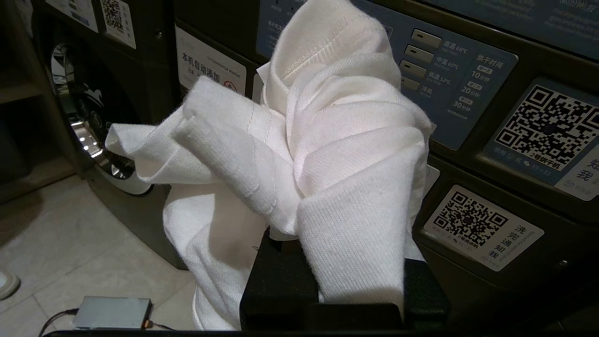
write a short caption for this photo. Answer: a black gripper holds up a bunched white cloth in front of a row of laundry machines.
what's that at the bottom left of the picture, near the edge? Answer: it's a flat, grey box-like device with cables coming out of it.
I'd like to know which is nearer the camera: the small grey box seen at (113, 312) or the spot at (69, 26). Answer: spot at (69, 26)
Tell me how far into the scene the spot at (70, 229) sits, measured from the camera. Report lengths in millimetres. Answer: 1279
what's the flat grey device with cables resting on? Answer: the tiled floor
